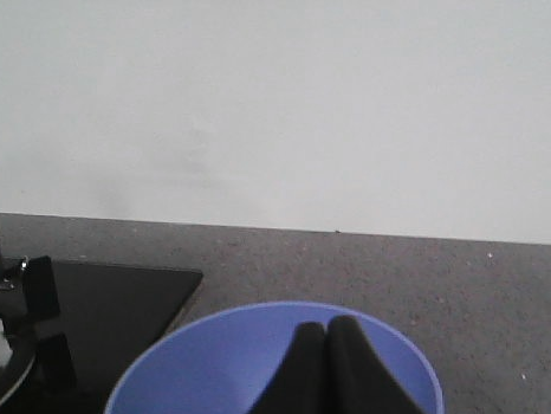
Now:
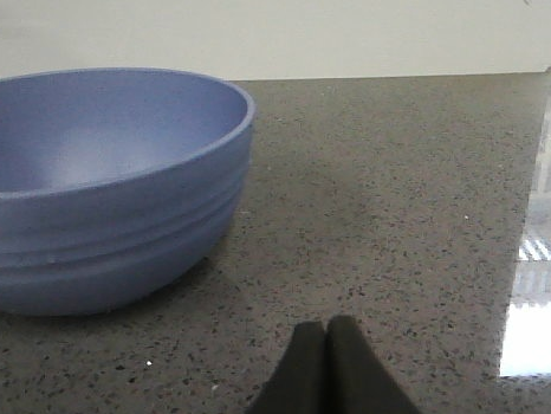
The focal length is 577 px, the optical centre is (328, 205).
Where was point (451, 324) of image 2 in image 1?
out of view
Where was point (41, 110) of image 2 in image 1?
[246, 335]
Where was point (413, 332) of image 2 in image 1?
out of view
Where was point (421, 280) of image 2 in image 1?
out of view
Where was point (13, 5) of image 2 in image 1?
[213, 161]
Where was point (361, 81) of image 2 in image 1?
[523, 248]
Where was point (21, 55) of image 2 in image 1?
[214, 200]
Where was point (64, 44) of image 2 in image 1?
[250, 194]
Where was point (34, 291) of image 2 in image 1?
out of view
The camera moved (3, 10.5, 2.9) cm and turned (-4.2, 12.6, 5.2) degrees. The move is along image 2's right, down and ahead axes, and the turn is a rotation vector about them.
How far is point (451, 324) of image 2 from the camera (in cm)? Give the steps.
In image 1: out of view, so can't triangulate
Depth by eye ≈ 23.2 cm
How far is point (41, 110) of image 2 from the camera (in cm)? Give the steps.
In image 1: (246, 335)
Lens distortion: small
With the camera's turn undone = (246, 335) rotated by (4.2, -12.6, -5.2) degrees = (124, 310)
Disparity in y = 310 - 110 = 200 px
Pixels from centre = 310 - 205 = 105 px
Depth = (focal length × move down - pixels from centre × move ahead) / disparity = (577 × 10.5 - 105 × 2.9) / 200 = (6058.5 - 304.5) / 200 = 5754 / 200 = 28.8 cm
